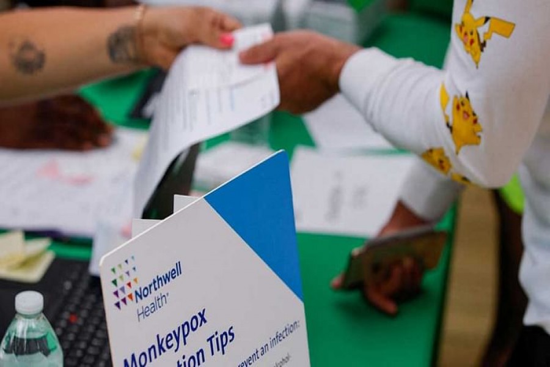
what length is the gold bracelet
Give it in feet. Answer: 0.2
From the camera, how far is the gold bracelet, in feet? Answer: 4.6
